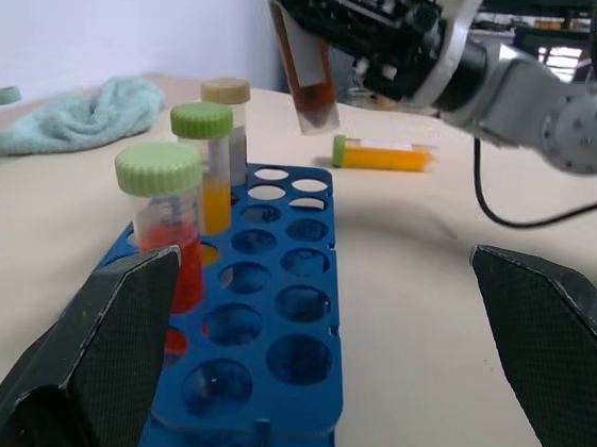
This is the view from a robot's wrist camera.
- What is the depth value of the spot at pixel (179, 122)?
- 21.9cm
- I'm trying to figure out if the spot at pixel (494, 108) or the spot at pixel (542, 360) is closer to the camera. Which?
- the spot at pixel (542, 360)
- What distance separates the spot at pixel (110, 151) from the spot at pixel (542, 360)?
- 50.1cm
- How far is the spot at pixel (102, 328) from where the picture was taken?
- 6.4cm
